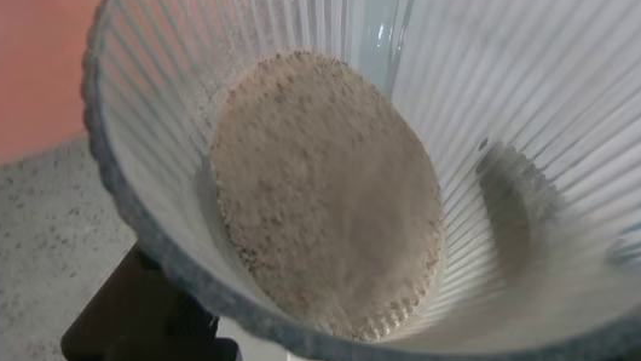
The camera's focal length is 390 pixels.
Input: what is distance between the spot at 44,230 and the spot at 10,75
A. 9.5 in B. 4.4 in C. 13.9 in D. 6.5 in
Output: B
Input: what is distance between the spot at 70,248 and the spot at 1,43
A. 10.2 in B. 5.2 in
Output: B
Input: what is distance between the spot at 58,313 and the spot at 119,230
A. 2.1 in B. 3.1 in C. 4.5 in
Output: A
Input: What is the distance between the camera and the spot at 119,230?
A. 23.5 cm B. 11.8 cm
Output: A
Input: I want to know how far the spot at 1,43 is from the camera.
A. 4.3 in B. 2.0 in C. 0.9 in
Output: A
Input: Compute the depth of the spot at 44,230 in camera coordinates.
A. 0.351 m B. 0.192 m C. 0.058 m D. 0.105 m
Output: B
